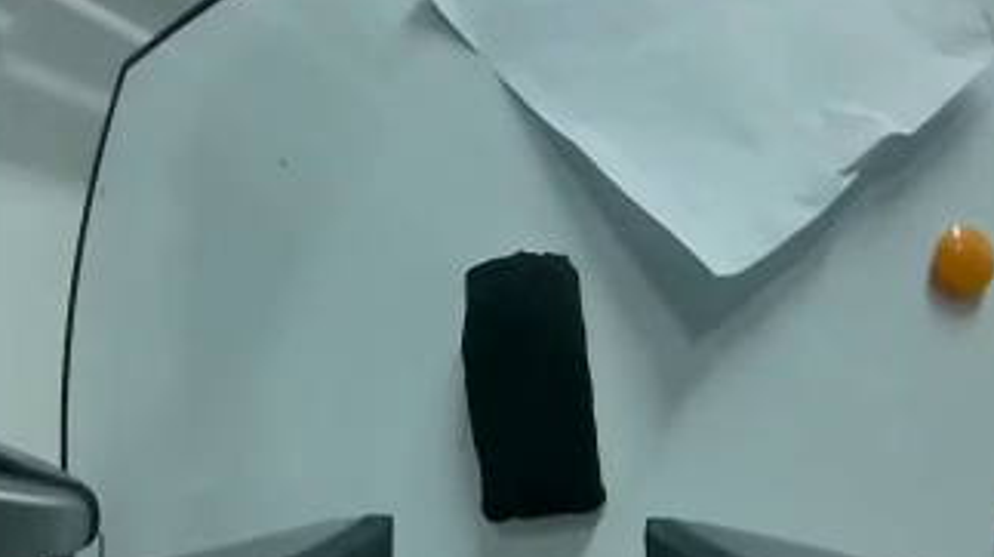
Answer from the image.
Relative to the camera, the eraser sits at a depth of 7.3 in.
The longest side of the eraser is approximately 4.3 in.
